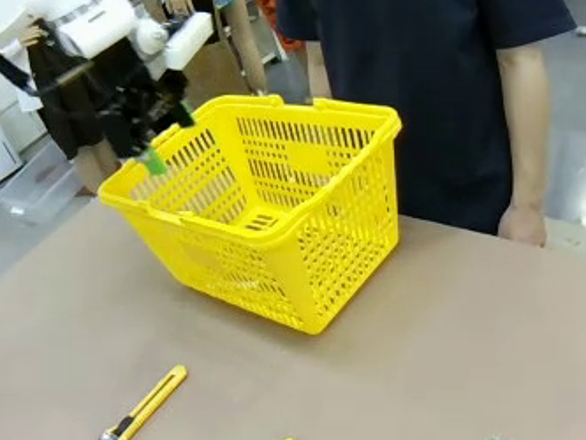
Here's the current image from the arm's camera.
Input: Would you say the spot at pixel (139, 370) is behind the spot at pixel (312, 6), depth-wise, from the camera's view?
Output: No
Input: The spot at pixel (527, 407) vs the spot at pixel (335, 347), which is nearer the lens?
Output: spot at pixel (527, 407)
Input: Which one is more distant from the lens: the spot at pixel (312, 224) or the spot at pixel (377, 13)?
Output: spot at pixel (377, 13)
